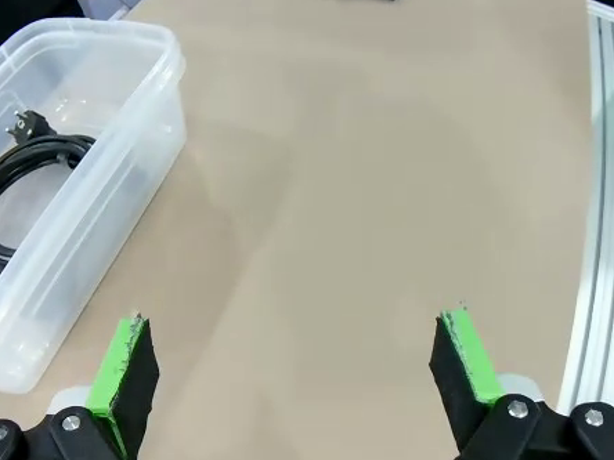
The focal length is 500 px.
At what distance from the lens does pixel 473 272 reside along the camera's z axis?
38.4 centimetres

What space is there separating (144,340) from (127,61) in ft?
1.22

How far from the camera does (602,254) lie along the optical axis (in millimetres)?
544

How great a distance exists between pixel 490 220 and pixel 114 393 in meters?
0.37

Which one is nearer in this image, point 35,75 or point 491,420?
point 491,420

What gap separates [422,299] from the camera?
375mm

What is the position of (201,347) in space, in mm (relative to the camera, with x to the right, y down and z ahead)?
(-79, 88, 363)

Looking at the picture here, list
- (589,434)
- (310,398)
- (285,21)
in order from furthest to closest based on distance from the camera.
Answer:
(285,21) → (310,398) → (589,434)

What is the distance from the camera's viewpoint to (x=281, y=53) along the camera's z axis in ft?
1.77

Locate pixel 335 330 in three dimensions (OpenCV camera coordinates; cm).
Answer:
(2.1, 7.4, 36.5)

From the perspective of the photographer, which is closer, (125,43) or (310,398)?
(310,398)

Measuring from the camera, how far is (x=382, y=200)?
1.394ft

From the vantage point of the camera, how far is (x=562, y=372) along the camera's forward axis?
13.18 inches

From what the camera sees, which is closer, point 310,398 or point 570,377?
point 310,398

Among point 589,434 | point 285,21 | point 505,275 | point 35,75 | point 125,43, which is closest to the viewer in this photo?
point 589,434

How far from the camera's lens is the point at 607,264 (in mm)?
537

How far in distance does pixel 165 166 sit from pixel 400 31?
0.32 metres

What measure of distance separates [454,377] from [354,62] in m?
0.46

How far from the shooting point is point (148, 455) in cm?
31.9

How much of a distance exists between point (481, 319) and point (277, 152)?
0.768 feet

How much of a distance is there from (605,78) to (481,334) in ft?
2.01

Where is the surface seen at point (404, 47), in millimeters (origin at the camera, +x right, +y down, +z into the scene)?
(111, -207, 536)

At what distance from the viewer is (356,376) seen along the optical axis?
346 mm
